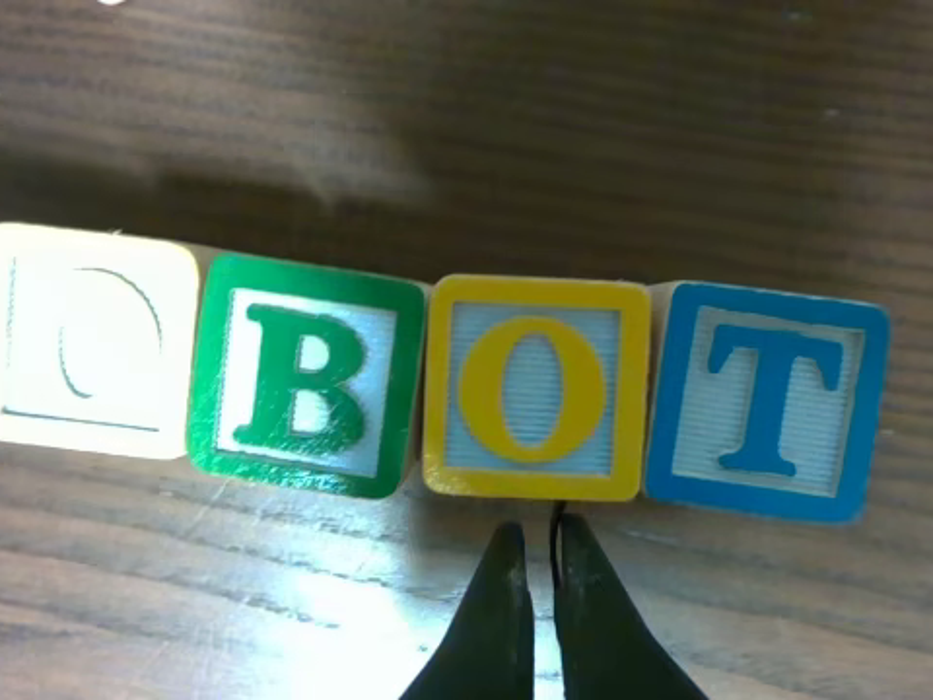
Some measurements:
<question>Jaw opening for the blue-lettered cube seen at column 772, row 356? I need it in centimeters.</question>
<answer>3.0 cm</answer>
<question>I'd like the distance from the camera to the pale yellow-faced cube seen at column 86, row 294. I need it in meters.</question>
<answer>0.084 m</answer>
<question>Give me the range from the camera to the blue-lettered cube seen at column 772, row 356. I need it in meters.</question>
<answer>0.084 m</answer>
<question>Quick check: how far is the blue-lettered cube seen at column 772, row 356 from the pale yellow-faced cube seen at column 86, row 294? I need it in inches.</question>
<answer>3.6 in</answer>
